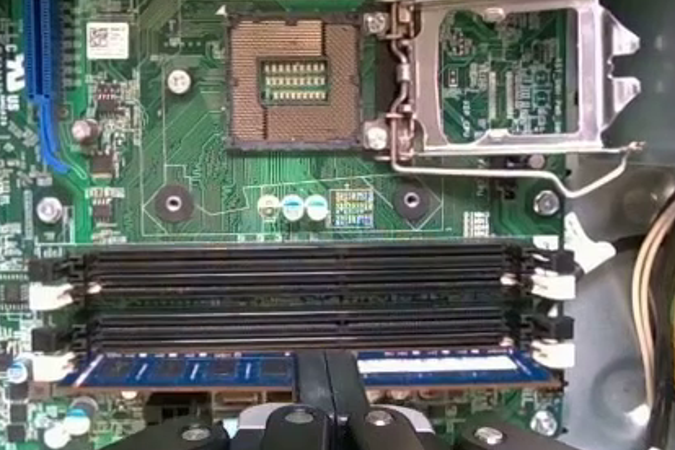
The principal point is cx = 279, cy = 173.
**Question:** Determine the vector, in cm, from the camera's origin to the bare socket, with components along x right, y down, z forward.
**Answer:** (0.4, -2.9, 20.2)

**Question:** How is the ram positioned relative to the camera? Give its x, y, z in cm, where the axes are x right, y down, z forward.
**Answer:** (-0.5, 5.7, 18.6)

